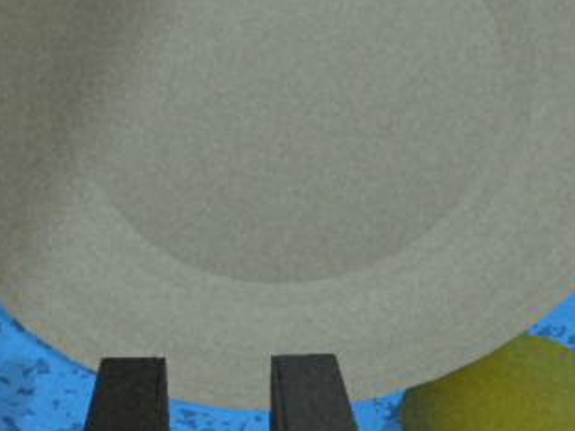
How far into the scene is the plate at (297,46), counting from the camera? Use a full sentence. The distance between the lens and the plate at (297,46) is 27.1 centimetres.
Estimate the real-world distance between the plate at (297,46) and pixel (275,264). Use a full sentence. Pixel (275,264) lies at a distance from the plate at (297,46) of about 9.1 centimetres.
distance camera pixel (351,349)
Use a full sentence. The estimated depth of pixel (351,349) from the camera is 33.6 centimetres.
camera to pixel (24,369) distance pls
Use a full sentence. The depth of pixel (24,369) is 34.4 centimetres.
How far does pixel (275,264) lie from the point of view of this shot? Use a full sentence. In this image, the depth of pixel (275,264) is roughly 32.1 centimetres.
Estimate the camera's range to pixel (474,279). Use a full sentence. Pixel (474,279) sits 32.4 centimetres from the camera.
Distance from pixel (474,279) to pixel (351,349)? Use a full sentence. The real-world distance between pixel (351,349) and pixel (474,279) is approximately 5.6 centimetres.
